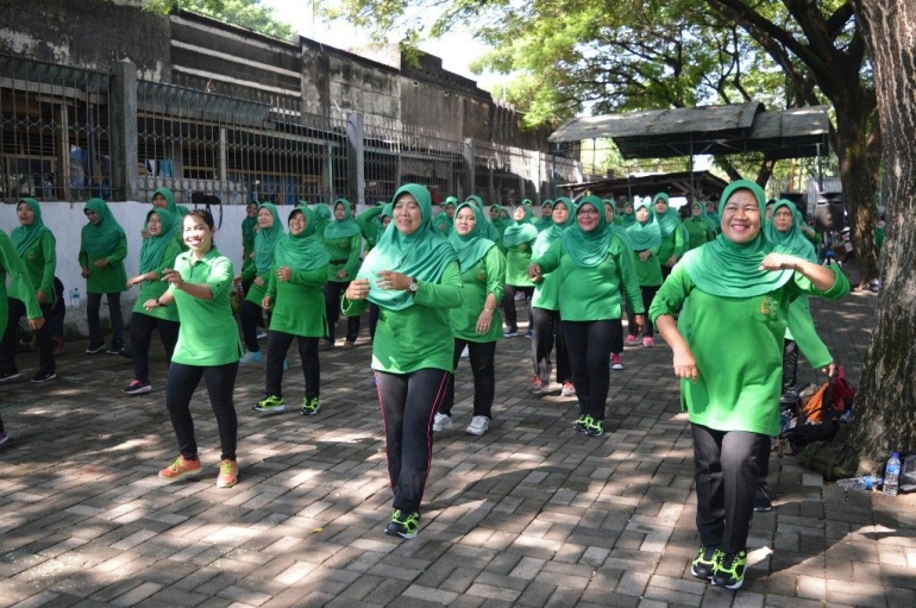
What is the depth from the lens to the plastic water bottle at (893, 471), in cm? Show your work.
Edge pixels: (894, 452), (889, 496)
True span parallel to the image plane: about 25.4 cm
Span in pixels = sqrt((894 - 889)^2 + (496 - 452)^2) = 44 px
Focal length: about 870 px
Distance from the camera = focal length * true span / span in pixels = 870 * 25.4 / 44 = 502.2 cm
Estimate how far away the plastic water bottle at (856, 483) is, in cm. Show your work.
Edge pixels: (836, 483), (882, 482)
True span parallel to the image plane: about 27.1 cm
Span in pixels = sqrt((882 - 836)^2 + (483 - 482)^2) = 46 px
Distance from the camera = focal length * true span / span in pixels = 870 * 27.1 / 46 = 512.5 cm
